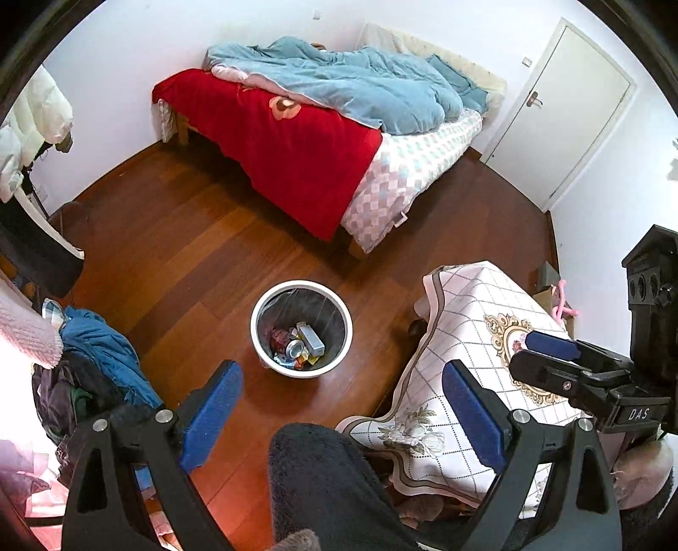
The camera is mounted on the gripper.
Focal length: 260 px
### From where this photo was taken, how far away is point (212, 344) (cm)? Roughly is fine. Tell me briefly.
The camera is separated from point (212, 344) by 77 centimeters.

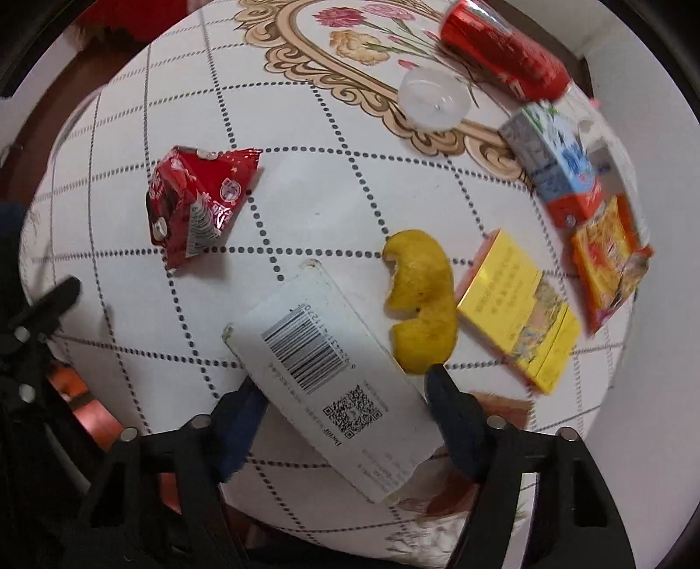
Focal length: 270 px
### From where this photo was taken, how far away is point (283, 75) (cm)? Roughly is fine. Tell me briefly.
The camera is separated from point (283, 75) by 14 centimeters.

